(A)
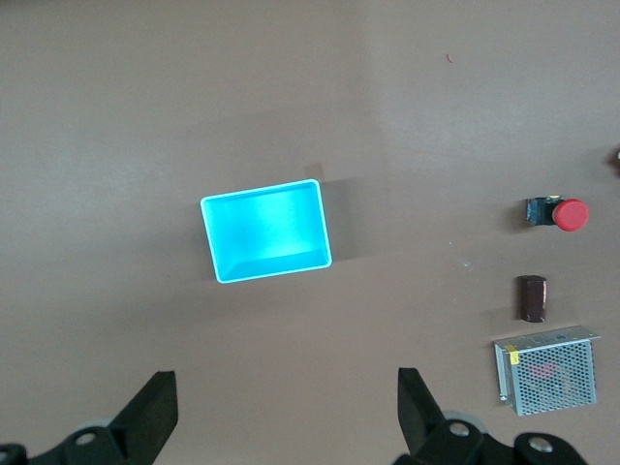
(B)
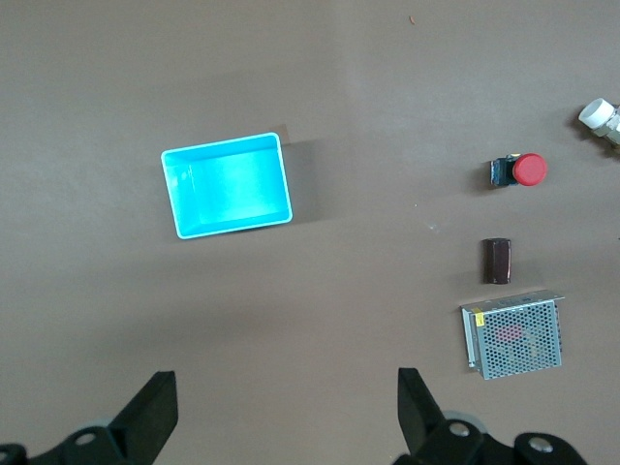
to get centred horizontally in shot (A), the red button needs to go left.
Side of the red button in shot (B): right.
